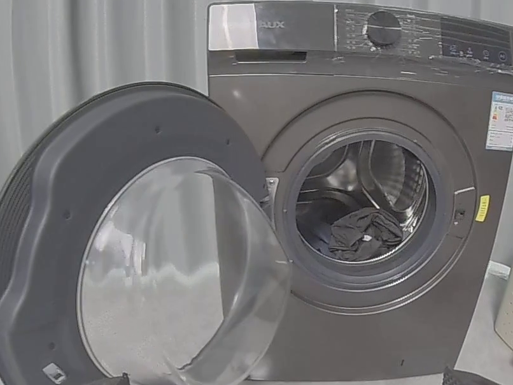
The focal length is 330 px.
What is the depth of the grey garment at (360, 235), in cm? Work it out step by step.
True span ≈ 18.5 cm
Edges: (330, 244), (399, 224)
Span in pixels = √((399 − 330)² + (244 − 224)²) = 72 px
Distance from the camera = focal length × true span / span in pixels = 330 × 18.5 / 72 = 84.8 cm
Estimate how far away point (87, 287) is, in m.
0.282
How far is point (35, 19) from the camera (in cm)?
88.8
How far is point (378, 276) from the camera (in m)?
0.676
